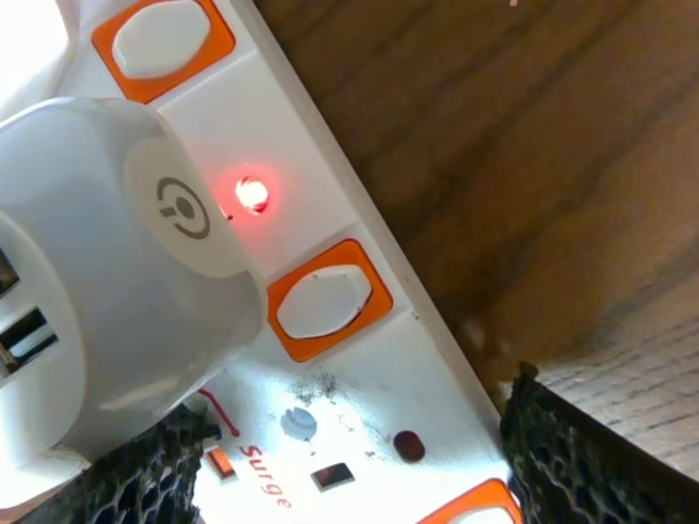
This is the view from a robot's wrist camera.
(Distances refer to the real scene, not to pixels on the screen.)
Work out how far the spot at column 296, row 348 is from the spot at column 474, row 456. approx 40 mm
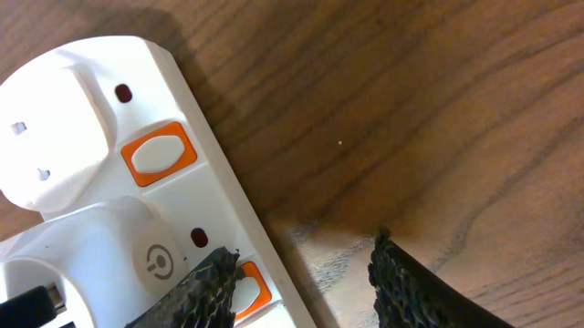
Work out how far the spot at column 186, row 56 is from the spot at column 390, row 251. approx 105 mm
